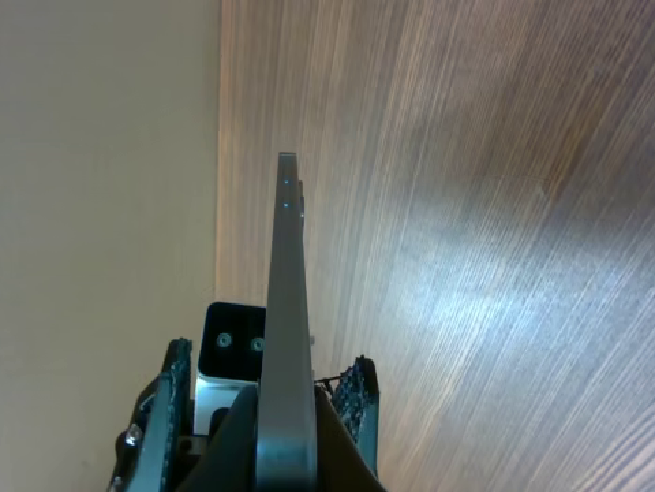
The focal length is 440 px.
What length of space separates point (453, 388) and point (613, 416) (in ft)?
0.442

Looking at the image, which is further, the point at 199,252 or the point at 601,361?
the point at 199,252

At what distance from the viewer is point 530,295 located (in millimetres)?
377

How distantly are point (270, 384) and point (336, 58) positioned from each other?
0.395 meters

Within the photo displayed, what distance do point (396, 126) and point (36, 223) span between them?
1.211 feet

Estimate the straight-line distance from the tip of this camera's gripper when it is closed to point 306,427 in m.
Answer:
0.025

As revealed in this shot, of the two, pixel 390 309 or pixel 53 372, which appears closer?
pixel 390 309

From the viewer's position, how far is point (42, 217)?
0.429 m

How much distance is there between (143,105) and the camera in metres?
0.463

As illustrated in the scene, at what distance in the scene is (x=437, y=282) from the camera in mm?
430

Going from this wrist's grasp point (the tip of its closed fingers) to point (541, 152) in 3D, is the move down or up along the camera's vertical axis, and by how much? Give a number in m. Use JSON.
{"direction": "up", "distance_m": 0.102}

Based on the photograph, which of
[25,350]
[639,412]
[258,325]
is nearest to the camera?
[258,325]

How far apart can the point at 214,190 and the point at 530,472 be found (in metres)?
0.483

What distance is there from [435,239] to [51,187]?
1.251 ft

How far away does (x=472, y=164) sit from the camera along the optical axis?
0.371 m

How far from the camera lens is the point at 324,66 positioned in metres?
0.429

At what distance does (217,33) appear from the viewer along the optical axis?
49.8 centimetres

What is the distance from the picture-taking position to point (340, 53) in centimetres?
41.2

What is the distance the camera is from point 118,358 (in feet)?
1.978

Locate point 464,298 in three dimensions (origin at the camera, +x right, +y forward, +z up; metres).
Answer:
(0.124, 0.418, -0.048)

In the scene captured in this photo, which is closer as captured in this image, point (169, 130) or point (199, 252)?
point (169, 130)

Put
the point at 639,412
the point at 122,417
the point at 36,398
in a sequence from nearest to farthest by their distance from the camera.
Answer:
the point at 639,412 → the point at 36,398 → the point at 122,417

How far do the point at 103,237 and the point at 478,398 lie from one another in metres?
0.441

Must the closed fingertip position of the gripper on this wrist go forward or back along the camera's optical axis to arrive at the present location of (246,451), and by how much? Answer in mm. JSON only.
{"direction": "back", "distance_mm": 28}

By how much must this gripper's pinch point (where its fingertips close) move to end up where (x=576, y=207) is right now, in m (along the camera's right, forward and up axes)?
(0.186, 0.238, 0.062)

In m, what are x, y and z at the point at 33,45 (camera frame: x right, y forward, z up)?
(-0.254, 0.355, 0.173)

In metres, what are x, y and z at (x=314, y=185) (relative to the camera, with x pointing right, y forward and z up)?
(-0.015, 0.489, 0.067)
